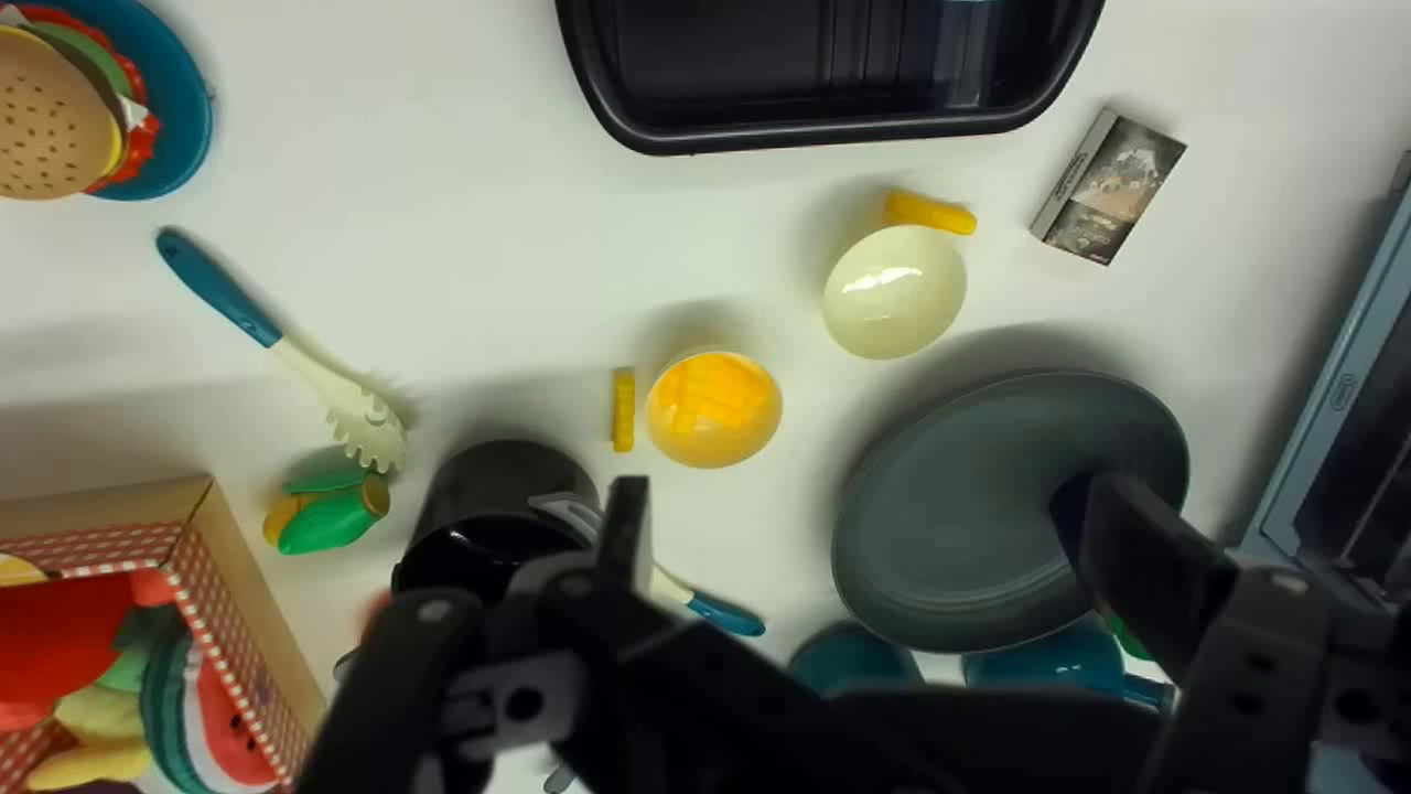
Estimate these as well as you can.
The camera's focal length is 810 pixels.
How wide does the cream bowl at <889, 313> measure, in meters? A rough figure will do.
0.08 m
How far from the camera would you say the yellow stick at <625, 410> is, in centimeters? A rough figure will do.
50 cm
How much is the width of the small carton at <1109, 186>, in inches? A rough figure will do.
2 in
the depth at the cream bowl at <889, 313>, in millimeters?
476 mm
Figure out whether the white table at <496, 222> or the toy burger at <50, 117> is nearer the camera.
The toy burger
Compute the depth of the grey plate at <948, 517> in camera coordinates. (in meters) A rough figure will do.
0.59 m
